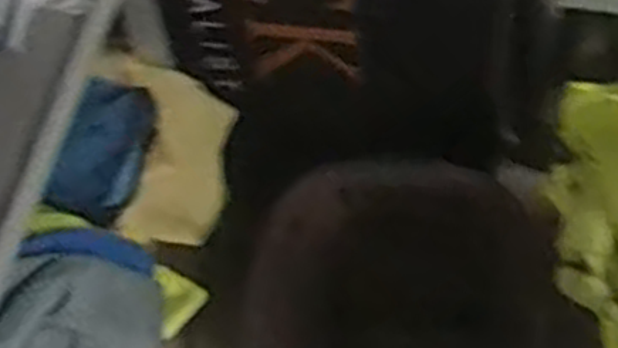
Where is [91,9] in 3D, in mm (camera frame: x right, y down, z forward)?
(-219, -167, 1013)

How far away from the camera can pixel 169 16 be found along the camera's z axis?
134.6 cm

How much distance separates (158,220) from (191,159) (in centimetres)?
8.3

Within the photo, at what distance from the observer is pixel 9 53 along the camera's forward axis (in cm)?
93.7

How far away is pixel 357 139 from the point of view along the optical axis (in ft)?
4.749

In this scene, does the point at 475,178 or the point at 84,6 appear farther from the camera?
the point at 475,178

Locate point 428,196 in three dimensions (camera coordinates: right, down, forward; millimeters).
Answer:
(175, 33, 1453)

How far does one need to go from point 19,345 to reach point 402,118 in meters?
0.644

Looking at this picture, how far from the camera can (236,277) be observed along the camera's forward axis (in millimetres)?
1562

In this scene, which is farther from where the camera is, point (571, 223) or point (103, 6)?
point (571, 223)

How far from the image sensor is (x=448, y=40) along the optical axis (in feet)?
4.404

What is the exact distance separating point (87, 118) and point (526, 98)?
0.856 meters

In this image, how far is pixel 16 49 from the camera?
952 millimetres

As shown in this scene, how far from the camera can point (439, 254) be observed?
1461mm

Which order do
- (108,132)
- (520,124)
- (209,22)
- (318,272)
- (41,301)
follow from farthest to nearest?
(520,124) > (318,272) > (209,22) > (108,132) > (41,301)

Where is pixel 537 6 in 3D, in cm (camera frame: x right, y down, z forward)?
(33.6, -24.6, 143.5)

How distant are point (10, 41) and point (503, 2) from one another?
0.649 meters

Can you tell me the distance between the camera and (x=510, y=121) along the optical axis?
5.710ft

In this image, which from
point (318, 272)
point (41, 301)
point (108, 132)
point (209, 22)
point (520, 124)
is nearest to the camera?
point (41, 301)

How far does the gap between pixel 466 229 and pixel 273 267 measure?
0.309 m

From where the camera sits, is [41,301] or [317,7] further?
[317,7]

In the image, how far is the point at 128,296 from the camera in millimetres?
1046

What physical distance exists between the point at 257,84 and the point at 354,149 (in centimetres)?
17.1
